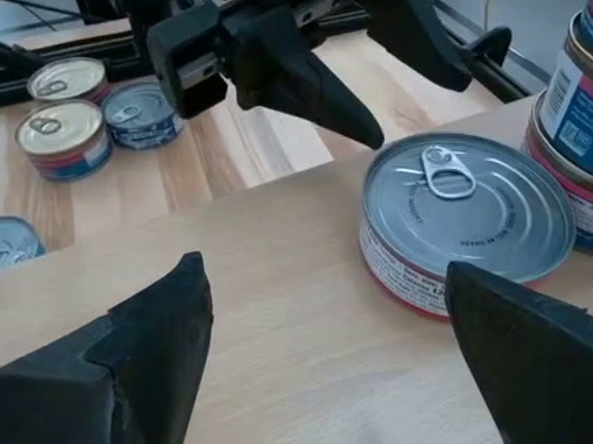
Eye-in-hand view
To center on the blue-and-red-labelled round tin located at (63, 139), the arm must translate left.
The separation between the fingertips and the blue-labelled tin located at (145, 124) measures 0.41 m.
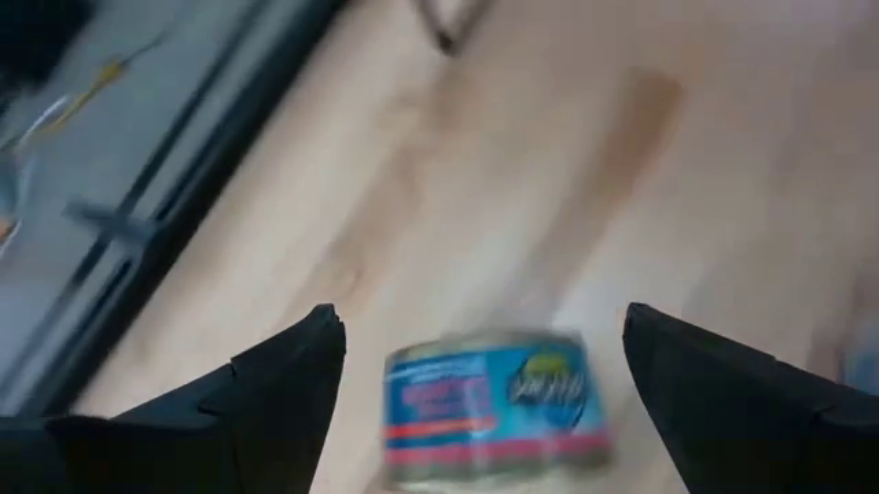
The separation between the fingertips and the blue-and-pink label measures 0.04 m.
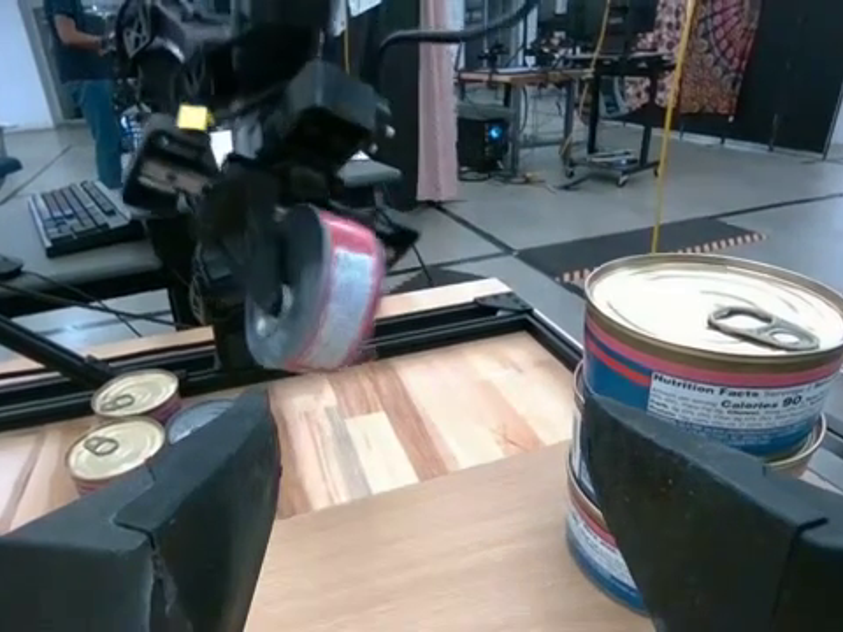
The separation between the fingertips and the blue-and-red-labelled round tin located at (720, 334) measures 0.12 m.
